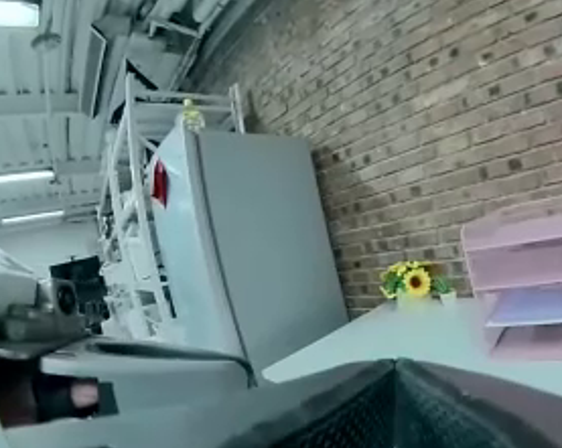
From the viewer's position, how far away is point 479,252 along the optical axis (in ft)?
1.691

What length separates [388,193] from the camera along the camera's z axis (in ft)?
3.536

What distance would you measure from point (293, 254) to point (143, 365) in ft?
3.436

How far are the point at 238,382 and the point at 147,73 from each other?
269.2cm

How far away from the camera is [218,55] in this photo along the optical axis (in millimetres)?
2104

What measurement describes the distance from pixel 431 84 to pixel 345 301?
0.985m

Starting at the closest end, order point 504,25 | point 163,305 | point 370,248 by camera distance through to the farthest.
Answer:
point 504,25 < point 370,248 < point 163,305

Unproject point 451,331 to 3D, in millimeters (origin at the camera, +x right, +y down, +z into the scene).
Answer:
(420, 289, 681)

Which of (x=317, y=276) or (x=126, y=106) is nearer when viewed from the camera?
(x=317, y=276)

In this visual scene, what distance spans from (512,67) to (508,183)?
351 mm

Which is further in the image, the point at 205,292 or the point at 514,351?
the point at 205,292

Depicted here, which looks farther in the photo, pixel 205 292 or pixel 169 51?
pixel 169 51

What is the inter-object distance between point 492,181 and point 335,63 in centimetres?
82.7

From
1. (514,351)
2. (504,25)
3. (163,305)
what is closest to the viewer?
(514,351)

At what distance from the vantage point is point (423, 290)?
2.942 feet

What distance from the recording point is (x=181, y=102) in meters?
1.647

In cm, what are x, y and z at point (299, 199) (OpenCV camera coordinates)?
(7.0, -9.6, 123.5)

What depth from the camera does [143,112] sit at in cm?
150.0

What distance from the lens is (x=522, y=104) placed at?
634 mm

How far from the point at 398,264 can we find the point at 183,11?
1.978 metres

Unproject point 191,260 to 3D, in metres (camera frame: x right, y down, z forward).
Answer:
(-0.302, 0.121, 1.083)

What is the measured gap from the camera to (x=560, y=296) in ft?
1.344

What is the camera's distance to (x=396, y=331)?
2.672ft
